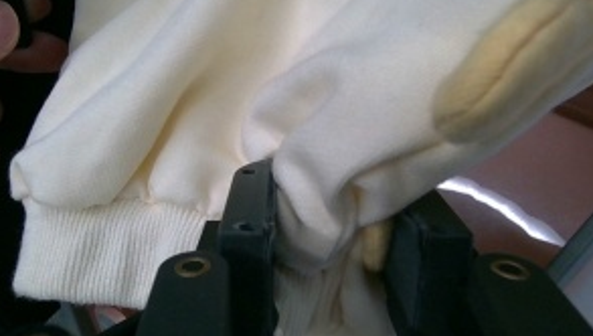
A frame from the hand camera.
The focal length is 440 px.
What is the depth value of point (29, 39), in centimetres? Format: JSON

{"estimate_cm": 15.2}

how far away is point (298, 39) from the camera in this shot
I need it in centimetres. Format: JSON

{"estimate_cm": 10.9}

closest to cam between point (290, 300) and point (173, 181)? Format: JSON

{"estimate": "point (290, 300)"}

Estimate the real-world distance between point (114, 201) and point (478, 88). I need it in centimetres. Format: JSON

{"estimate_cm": 10.5}

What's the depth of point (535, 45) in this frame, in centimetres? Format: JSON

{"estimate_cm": 7.5}

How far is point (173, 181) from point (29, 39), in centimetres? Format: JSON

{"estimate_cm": 8.1}

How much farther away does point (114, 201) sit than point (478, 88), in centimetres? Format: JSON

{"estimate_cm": 5.4}

